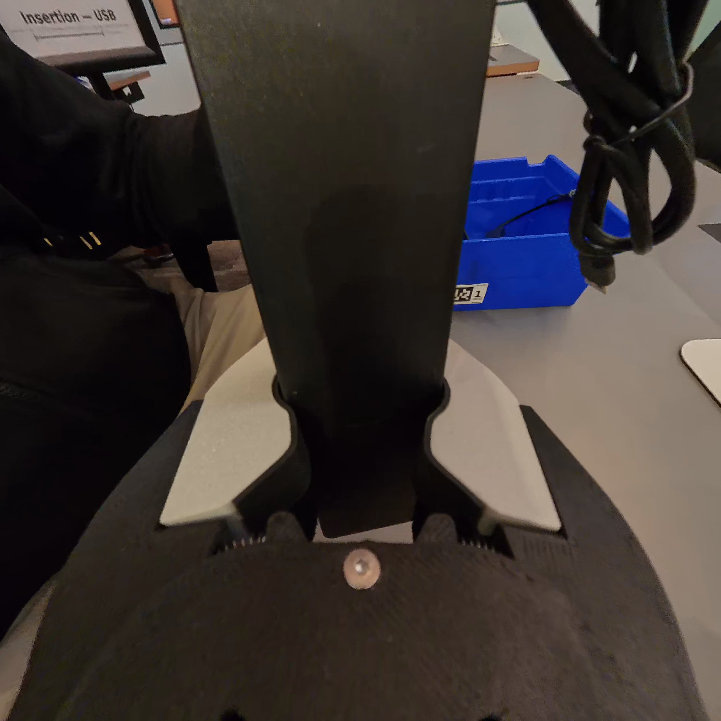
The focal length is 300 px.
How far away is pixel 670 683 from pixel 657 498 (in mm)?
268

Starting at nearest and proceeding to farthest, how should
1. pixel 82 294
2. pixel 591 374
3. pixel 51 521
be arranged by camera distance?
1. pixel 51 521
2. pixel 82 294
3. pixel 591 374

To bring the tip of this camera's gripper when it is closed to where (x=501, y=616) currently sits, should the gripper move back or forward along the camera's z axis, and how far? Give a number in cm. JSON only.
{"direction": "back", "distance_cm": 9.9}

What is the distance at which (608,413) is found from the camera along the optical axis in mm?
276

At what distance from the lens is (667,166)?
0.258 feet

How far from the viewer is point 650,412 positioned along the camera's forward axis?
10.77 inches

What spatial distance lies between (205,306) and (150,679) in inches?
17.19

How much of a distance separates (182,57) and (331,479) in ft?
17.600

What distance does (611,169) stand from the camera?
80 mm

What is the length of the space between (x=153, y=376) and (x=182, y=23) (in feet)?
1.010

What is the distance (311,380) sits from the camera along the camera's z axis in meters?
0.082

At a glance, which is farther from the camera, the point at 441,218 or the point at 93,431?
the point at 93,431

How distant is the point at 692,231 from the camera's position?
1.476ft

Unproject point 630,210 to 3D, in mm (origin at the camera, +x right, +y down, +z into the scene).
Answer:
(83, -46, 93)

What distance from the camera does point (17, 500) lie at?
0.648ft

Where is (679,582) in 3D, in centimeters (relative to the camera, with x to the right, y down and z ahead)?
(20.8, 14.4, 19.7)

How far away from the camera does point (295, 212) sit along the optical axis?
59mm

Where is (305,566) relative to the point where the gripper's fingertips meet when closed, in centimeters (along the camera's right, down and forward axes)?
(-1.0, 4.4, -9.4)

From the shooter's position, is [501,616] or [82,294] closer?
[501,616]

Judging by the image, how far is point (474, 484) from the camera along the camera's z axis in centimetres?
6.7

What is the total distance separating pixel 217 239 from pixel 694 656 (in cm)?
58.1

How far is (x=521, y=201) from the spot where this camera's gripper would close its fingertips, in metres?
0.453

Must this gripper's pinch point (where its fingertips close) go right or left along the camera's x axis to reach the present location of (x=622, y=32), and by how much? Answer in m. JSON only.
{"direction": "right", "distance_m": 0.046}

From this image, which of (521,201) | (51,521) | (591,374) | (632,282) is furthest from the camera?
(521,201)

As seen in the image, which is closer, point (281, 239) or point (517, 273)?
point (281, 239)

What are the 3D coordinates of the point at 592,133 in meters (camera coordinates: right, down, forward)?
(0.058, -0.057, 0.076)

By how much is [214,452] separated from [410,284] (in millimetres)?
62
